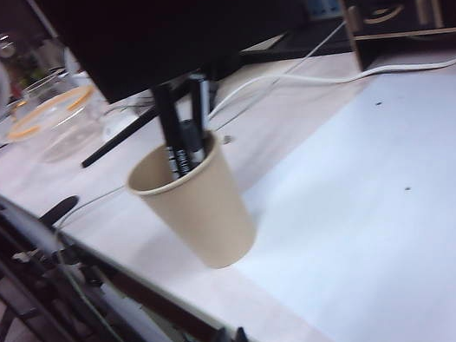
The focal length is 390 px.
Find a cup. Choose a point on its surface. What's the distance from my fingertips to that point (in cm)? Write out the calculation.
Where the fingertips would meet: at (234, 333), depth ~ 9.6 cm
Cup: at (201, 206), depth ~ 27.8 cm
Ahead = object depth - fingertip depth = 27.8 - 9.6 = 18.2 cm
Right of the fingertips ~ -4.0 cm
Down from the fingertips ~ -1.8 cm
Distance = sqrt(ahead**2 + right**2 + down**2) = sqrt(18.2**2 + (-4.0)**2 + (-1.8)**2) = 18.7 cm
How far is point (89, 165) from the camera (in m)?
0.625
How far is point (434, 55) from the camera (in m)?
0.456
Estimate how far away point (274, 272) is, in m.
0.291
